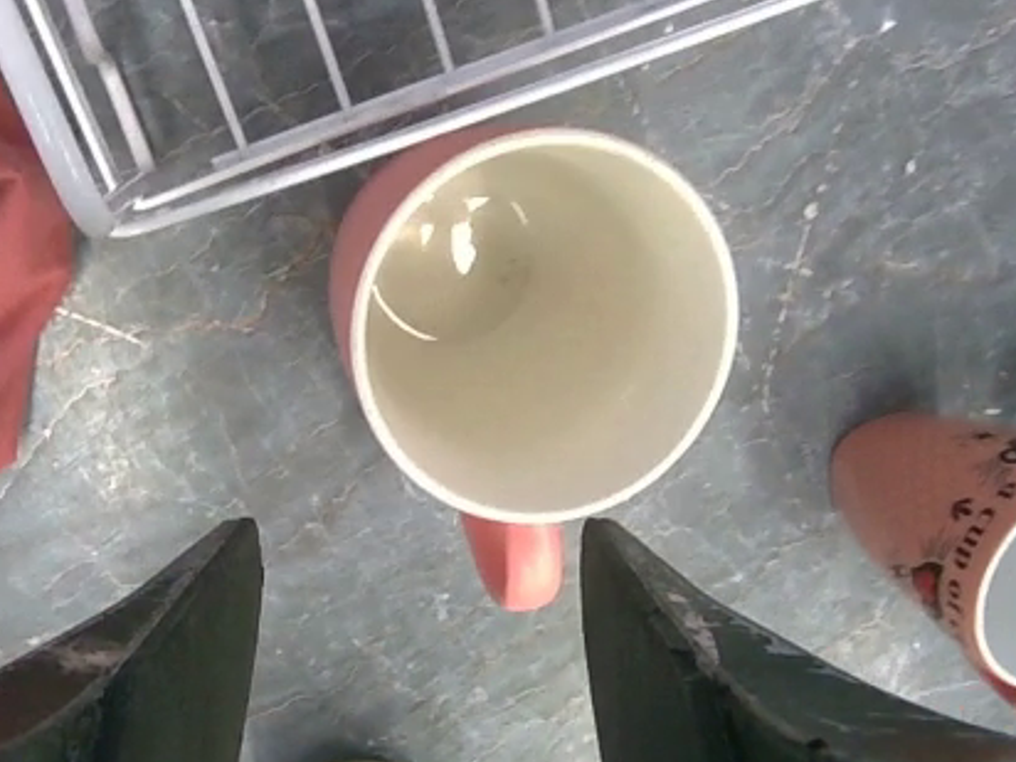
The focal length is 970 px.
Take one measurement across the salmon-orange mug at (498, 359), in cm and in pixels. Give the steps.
Actual span ≈ 8.0 cm
Endpoints: (383, 445), (707, 207)
Span in pixels = √((707 - 383)² + (445 - 207)²) = 402 px
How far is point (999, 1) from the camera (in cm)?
30.0
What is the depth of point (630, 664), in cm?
11.0
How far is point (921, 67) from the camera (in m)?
0.302
